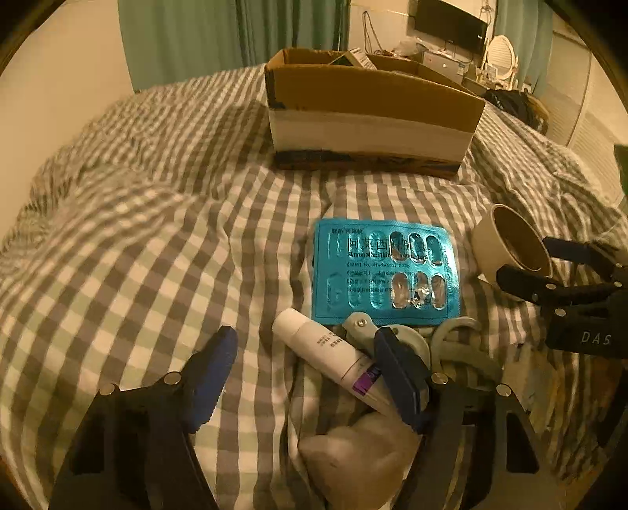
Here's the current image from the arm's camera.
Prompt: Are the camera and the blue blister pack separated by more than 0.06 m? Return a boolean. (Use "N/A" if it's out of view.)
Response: true

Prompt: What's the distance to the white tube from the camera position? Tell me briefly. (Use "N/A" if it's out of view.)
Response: Roughly 0.115 m from the viewpoint.

